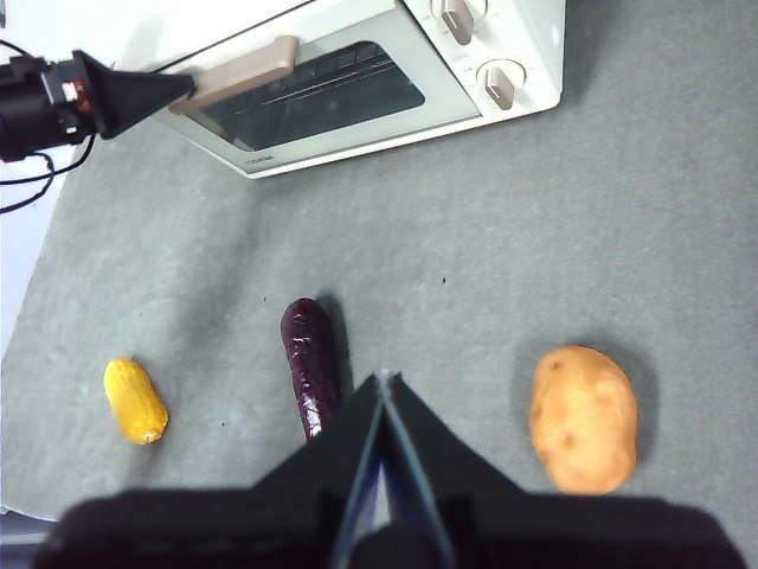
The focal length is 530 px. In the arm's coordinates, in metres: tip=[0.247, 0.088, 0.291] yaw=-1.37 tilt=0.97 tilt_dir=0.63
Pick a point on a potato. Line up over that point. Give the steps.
Potato: pixel (583, 417)
Where the gripper would land: (605, 498)
Error right in the picture ≈ 0.005 m, ignoring height (the point only appears left of the landing spot because of the viewpoint)
Error up in the picture ≈ 0.040 m
Picture right, in the arm's axes = (cos(yaw), sin(yaw)) = (cos(-1.37), sin(-1.37)) = (0.199, -0.980)
Picture up, in the arm's axes = (-sin(yaw), cos(yaw)) = (0.980, 0.199)
Move = error right × picture right + error up × picture up = 0.005 × (0.199, -0.980) + 0.040 × (0.980, 0.199) = (0.040, 0.003) m
New position = tip + move = (0.247, 0.088) + (0.040, 0.003) = (0.287, 0.091) m
Distance to move = √(0.040² + 0.003²) = 0.040 m
Already lined up (within 0.02 m)? 0.040 ≥ 0.02, so no
